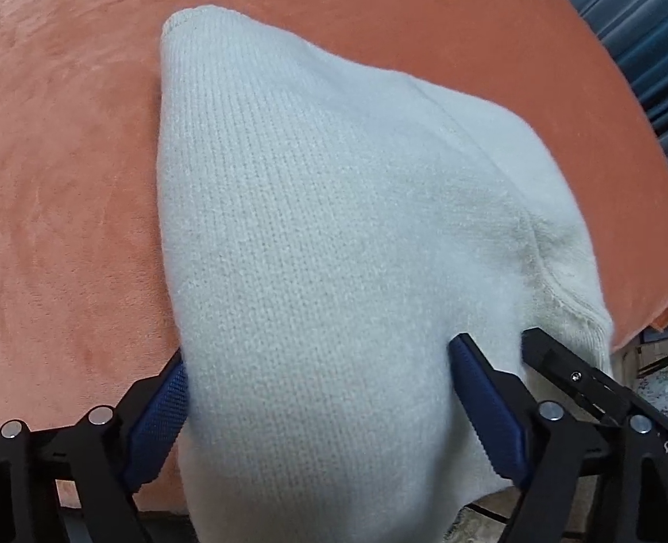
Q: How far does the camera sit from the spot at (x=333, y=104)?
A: 14 cm.
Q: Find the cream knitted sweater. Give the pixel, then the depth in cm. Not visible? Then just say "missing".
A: (x=324, y=238), 11 cm
